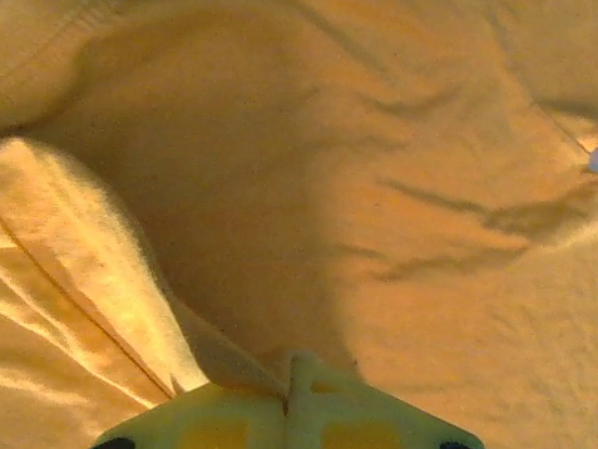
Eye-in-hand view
Q1. I want to know how far the spot at column 67, row 391 is from the camera. Report lengths in mm. Reply in plain English.
A1. The spot at column 67, row 391 sits 188 mm from the camera.

Q2. Looking at this photo, what's the depth of the spot at column 359, row 67? Report lengths in mm. Reply in plain English.
A2. The distance between the lens and the spot at column 359, row 67 is 229 mm.

Q3. Given the spot at column 311, row 386 and the spot at column 364, row 212, return the one farther from the camera. Reply in plain English.
A3. Of the two, the spot at column 311, row 386 and the spot at column 364, row 212, the farther is the spot at column 364, row 212.

Q4. Length of the straight line joining the orange cloth at column 317, row 159 and the spot at column 359, row 67? Report lengths in mm. Reply in plain English.
A4. The Euclidean distance from the orange cloth at column 317, row 159 to the spot at column 359, row 67 measures 48 mm.

Q5. Please tell me the depth of the orange cloth at column 317, row 159 as seen from the camera. Report lengths in mm. Reply in plain English.
A5. The camera depth at the orange cloth at column 317, row 159 is 228 mm.

Q6. Between the spot at column 28, row 206 and the spot at column 292, row 284, which is further from where the shot was taken? Reply in plain English.
A6. Between the spot at column 292, row 284 and the spot at column 28, row 206, the object deeper in the scene is the spot at column 292, row 284.

